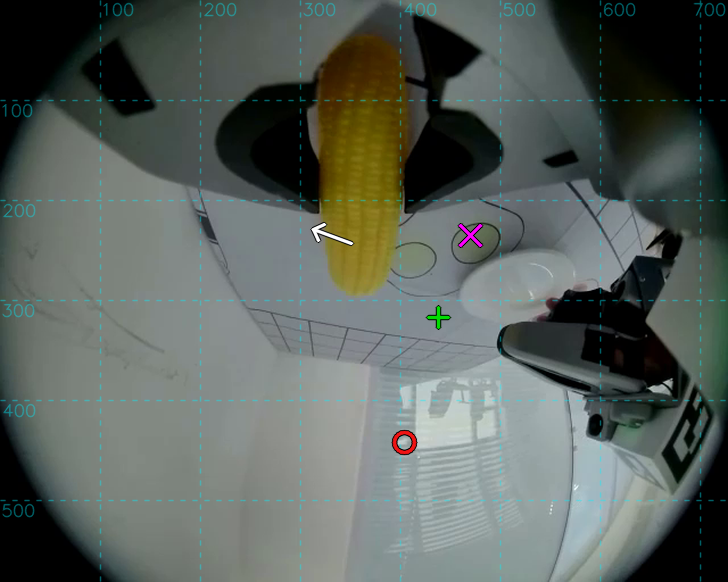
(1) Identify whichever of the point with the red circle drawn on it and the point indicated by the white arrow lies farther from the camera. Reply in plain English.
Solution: The more distant is the point with the red circle drawn on it.
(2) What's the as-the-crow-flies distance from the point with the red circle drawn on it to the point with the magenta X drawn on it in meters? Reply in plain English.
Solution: 0.523 m or so.
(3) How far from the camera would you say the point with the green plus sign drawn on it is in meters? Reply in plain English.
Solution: Depth: 0.242 m.
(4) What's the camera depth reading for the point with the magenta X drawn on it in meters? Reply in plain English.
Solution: The point with the magenta X drawn on it sits about 0.133 m away.
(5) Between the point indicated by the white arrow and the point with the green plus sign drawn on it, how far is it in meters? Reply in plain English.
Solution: I'd say 0.206 m.
